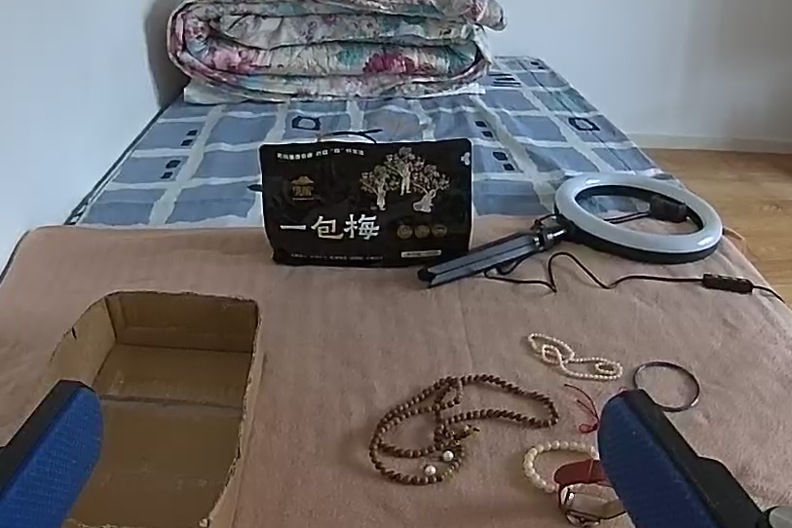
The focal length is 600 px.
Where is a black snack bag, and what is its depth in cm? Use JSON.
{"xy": [366, 205], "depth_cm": 67.3}
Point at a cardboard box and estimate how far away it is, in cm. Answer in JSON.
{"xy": [171, 367], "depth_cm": 54.3}
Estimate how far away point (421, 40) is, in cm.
128.3
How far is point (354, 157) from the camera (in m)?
0.66
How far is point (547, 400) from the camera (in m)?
0.50
